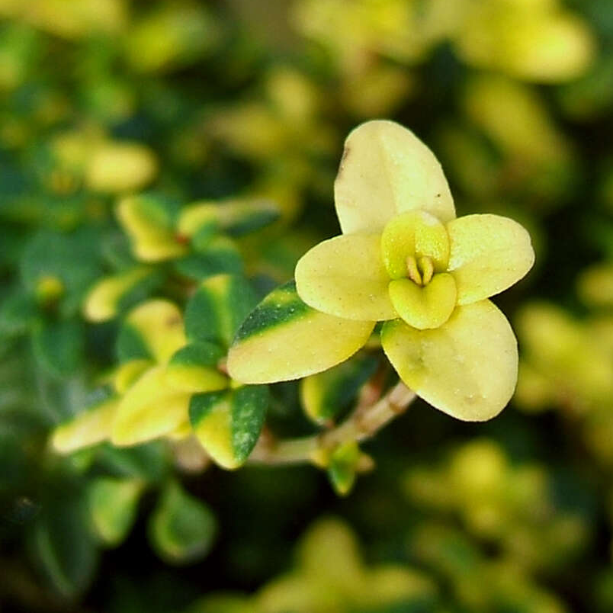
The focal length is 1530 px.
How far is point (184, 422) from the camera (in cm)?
9.5
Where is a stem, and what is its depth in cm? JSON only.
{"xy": [338, 434], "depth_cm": 9.6}
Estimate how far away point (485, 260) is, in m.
0.089
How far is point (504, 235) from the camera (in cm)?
8.9
